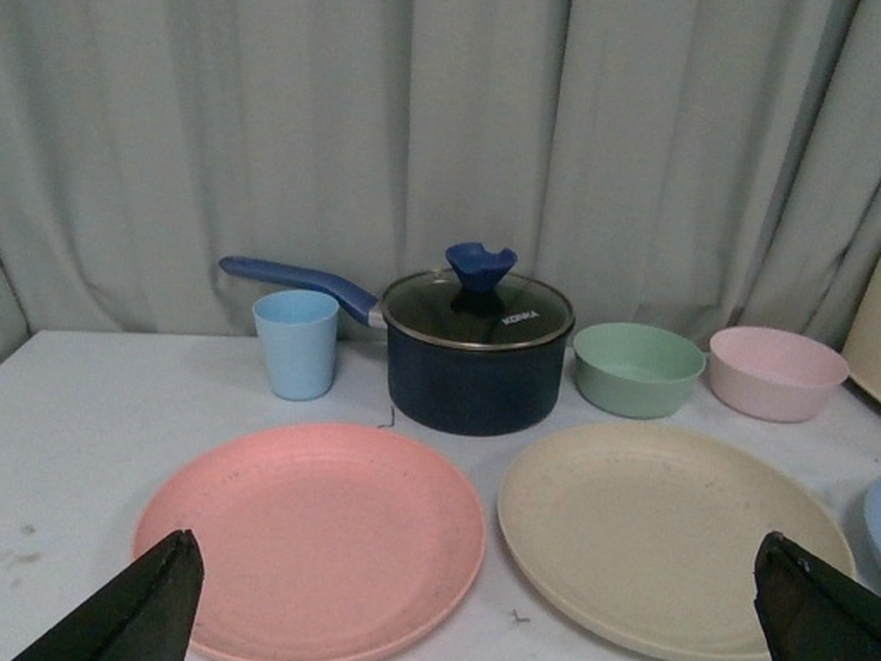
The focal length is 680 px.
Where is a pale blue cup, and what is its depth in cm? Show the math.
Pixel: (294, 320)
Endpoints: (295, 291), (295, 398)
Size in pixels = 398 − 291 = 107 px
Physical size ≈ 10.0 cm
Distance from the camera = focal length × physical size ÷ size in pixels = 680 × 10.0 ÷ 107 = 63.6 cm
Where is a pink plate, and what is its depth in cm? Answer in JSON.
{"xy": [340, 533], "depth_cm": 46.9}
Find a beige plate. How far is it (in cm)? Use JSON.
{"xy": [635, 525], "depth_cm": 48.0}
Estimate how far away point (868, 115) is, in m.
0.568
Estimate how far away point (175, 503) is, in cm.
46.8
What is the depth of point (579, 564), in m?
0.446
